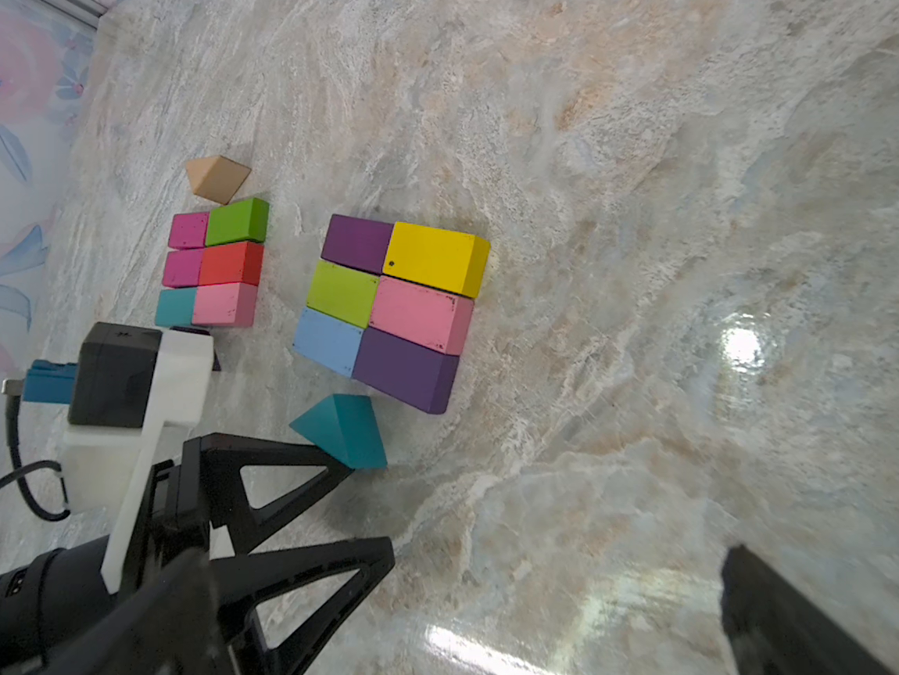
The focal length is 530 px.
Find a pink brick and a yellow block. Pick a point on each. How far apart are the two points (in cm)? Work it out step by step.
Pink brick: at (422, 314), depth ~ 28.6 cm
Yellow block: at (432, 256), depth ~ 29.0 cm
Difference across the image ~ 3.0 cm
Depth difference = 29.0 - 28.6 = 0.4 cm
Total distance = sqrt(difference across the image**2 + depth difference**2) = sqrt(3.0**2 + 0.4**2) = 3.0 cm
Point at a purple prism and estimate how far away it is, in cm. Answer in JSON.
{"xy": [406, 370], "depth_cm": 28.5}
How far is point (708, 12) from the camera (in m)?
0.243
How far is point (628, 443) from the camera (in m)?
0.227
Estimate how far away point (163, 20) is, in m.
0.602
